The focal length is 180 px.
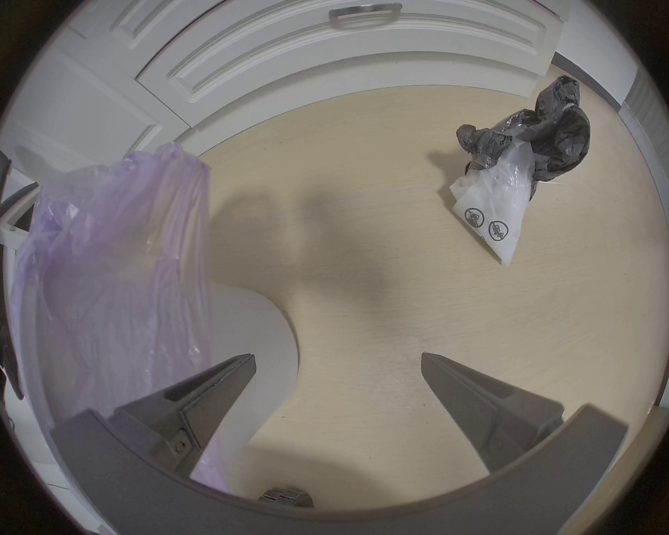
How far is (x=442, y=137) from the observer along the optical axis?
0.730 ft

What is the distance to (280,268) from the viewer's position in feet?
0.82

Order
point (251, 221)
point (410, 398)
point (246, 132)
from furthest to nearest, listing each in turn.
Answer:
1. point (246, 132)
2. point (251, 221)
3. point (410, 398)

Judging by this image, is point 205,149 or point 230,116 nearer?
point 230,116

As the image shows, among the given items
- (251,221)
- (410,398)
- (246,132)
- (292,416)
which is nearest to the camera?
(410,398)

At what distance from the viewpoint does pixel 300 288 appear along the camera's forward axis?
0.24 metres

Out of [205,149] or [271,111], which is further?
[205,149]

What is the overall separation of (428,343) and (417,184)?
0.20 m

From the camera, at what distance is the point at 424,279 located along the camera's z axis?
0.20 meters

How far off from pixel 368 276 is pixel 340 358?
0.354ft

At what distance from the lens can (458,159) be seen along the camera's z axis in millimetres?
212

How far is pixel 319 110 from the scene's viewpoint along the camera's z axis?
289 millimetres

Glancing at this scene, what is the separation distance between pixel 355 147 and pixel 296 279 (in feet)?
0.74

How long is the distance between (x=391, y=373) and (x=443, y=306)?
9.9 centimetres

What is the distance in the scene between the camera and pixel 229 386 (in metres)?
0.07

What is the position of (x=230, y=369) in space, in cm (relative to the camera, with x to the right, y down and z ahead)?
(-4.8, 4.7, 6.9)

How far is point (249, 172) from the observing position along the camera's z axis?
0.30 metres

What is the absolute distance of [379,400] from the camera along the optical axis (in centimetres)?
18.6

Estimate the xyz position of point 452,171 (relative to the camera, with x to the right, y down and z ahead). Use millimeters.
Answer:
(168, -138, 212)

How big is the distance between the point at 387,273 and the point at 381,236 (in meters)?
0.05

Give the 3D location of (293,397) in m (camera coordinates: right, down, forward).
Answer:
(-0.057, 0.179, 0.214)

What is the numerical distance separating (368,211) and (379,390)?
0.744 ft

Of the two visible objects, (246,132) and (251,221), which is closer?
(251,221)
